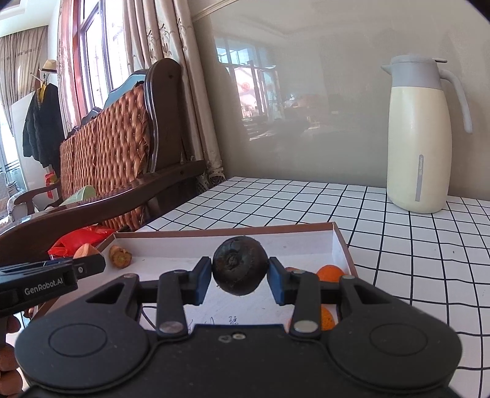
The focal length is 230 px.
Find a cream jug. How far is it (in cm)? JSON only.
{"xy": [418, 138], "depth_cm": 26.5}
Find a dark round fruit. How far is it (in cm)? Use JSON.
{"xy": [239, 265], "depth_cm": 13.1}
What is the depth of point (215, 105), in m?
0.642
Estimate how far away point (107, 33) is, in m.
0.993
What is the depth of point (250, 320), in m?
0.201
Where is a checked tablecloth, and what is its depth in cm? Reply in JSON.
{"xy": [398, 245], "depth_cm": 25.4}
